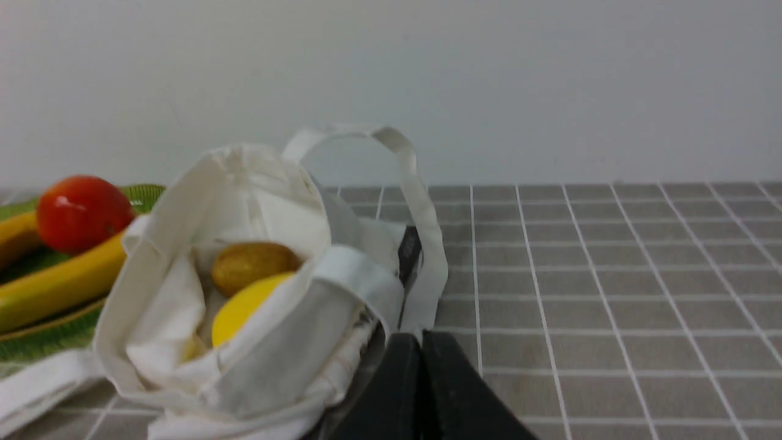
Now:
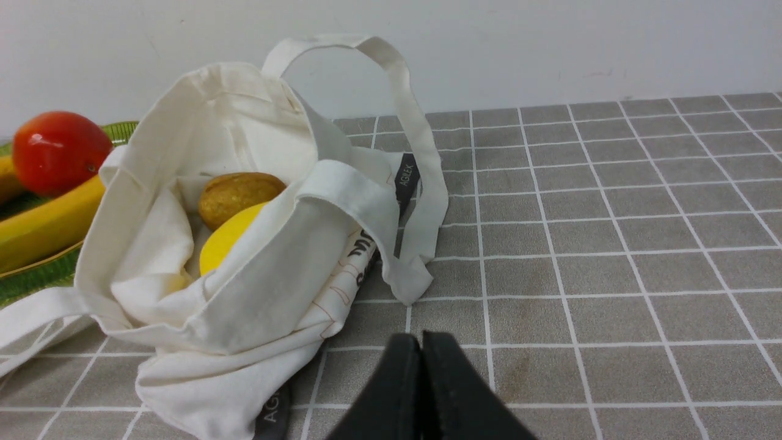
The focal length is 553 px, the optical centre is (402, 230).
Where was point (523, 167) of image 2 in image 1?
[520, 244]
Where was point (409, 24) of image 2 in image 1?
[416, 107]
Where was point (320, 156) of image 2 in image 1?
[332, 236]
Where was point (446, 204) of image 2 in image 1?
[446, 276]
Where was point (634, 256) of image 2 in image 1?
[622, 336]
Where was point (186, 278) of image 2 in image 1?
[197, 344]
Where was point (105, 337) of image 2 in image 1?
[116, 395]
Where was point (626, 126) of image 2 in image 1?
[617, 208]
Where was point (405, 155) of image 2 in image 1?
[409, 228]
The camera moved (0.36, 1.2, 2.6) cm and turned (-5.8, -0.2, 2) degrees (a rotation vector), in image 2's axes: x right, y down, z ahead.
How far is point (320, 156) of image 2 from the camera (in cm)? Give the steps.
Same point in image 1: (332, 236)
Lens distortion: small
Without the rotation = (332, 236) rotated by (5.8, 0.2, -2) degrees = (333, 182)
Disparity in y = 182 - 156 = 26 px
Pixels from centre = 182 - 230 = -48 px
Depth = (focal length · move down - pixels from centre · move ahead) / disparity = (553 · 1.2 - (-48) · 2.6) / 26 = (663.6 - (-124.8)) / 26 = 788.4 / 26 = 30.3 cm
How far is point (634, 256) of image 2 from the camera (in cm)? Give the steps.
Same point in image 1: (622, 336)
Lens distortion: small
Without the rotation = (622, 336) rotated by (5.8, 0.2, -2) degrees = (624, 271)
Disparity in y = 271 - 256 = 15 px
Pixels from centre = 271 - 230 = 41 px
Depth = (focal length · move down - pixels from centre · move ahead) / disparity = (553 · 1.2 - 41 · 2.6) / 15 = (663.6 - 106.6) / 15 = 557 / 15 = 37.1 cm
